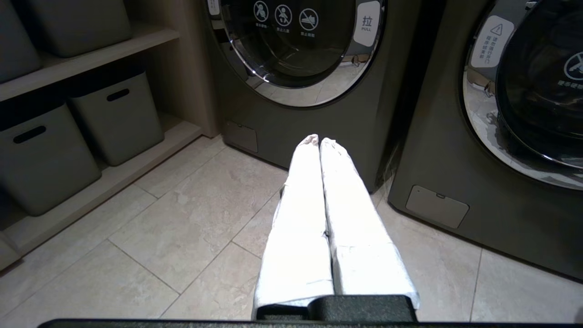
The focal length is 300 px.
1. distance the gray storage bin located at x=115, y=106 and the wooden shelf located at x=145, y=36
Just about 25.9 centimeters.
